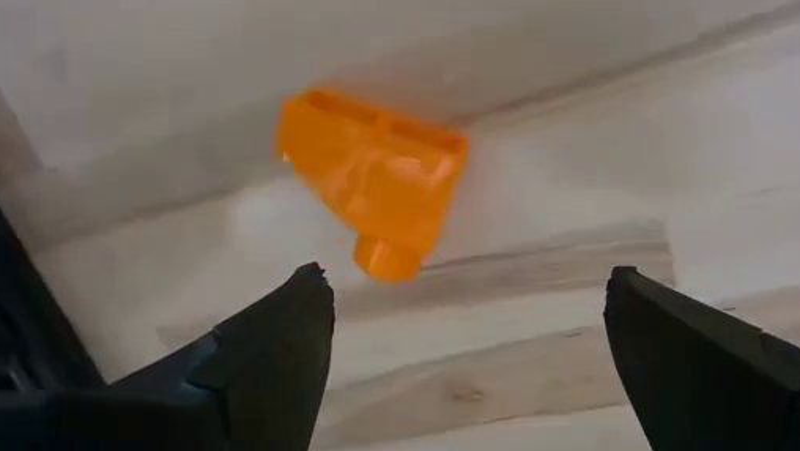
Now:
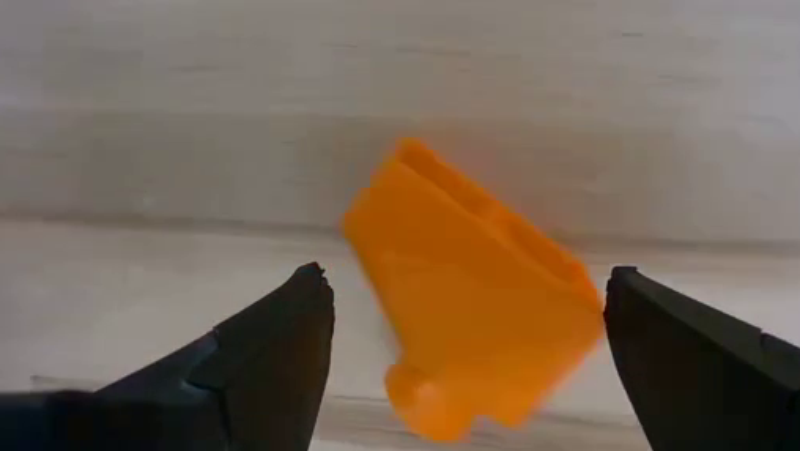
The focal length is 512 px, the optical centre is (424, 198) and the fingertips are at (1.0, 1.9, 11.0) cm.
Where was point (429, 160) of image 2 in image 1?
[328, 99]
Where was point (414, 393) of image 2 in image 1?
[374, 254]
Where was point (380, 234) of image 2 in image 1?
[310, 159]
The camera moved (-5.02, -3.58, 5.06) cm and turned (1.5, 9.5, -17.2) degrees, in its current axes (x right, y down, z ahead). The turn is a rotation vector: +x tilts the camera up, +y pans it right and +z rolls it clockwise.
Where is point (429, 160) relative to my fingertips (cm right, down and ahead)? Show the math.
In image 1: (328, 99)
Lens distortion: small
Corrected for the turn = (328, 99) rotated by (-1.5, -9.5, 17.2) degrees = (272, 71)
Parallax in x = 272 − 429 = -157 px
Pixels from centre = 272 − 424 = -152 px
Depth = (focal length × move right − pixels from centre × move ahead) ÷ parallax = (512 × (-5.02) − (-152) × 5.06) ÷ (-157) = (-2570.24 − (-769.12)) ÷ (-157) = -1801.12 ÷ (-157) = 11.5 cm
Right of the camera = (x − centre x) × depth ÷ focal length = (429 − 424) × 11.5 ÷ 512 = 0.1 cm
Down from the camera = (y − centre y) × depth ÷ focal length = (160 − 198) × 11.5 ÷ 512 = -0.9 cm
Offset = (right, down, depth) − fingertips = (0.1, -0.9, 11.5) − (1.0, 1.9, 11.0) = (-0.9, -2.8, 0.5) cm
Is that point where the fingertips would close? no
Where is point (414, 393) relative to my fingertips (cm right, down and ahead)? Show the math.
In image 1: (374, 254)
Lens distortion: small
Corrected for the turn = (374, 254) rotated by (-1.5, -9.5, 17.2) degrees = (270, 239)
Parallax in y = 239 − 393 = -154 px
Pixels from centre = 239 − 198 = 41 px
Depth = (focal length × move down − pixels from centre × move ahead) ÷ parallax = (512 × (-3.58) − 41 × 5.06) ÷ (-154) = (-1832.96 − 207.46) ÷ (-154) = -2040.42 ÷ (-154) = 13.2 cm
Right of the camera = (x − centre x) × depth ÷ focal length = (414 − 424) × 13.2 ÷ 512 = -0.3 cm
Down from the camera = (y − centre y) × depth ÷ focal length = (393 − 198) × 13.2 ÷ 512 = 5.0 cm
Offset = (right, down, depth) − fingertips = (-0.3, 5.0, 13.2) − (1.0, 1.9, 11.0) = (-1.3, 3.1, 2.2) cm
Is that point where the fingertips would close? no
